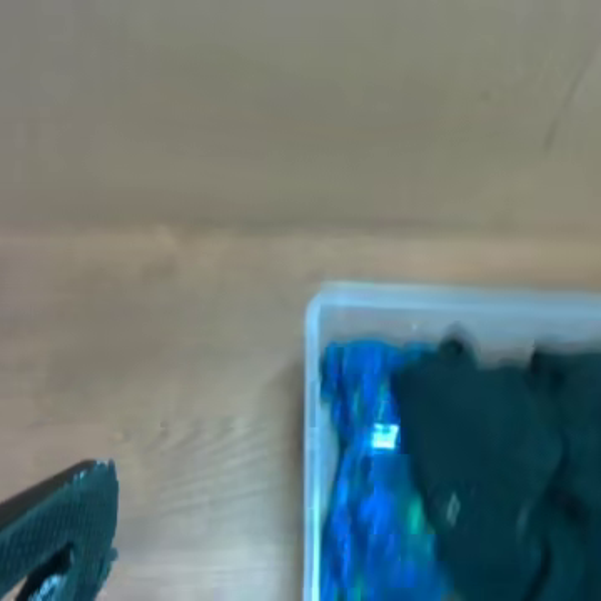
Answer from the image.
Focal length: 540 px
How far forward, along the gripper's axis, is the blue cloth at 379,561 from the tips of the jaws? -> 19.0 centimetres ahead.
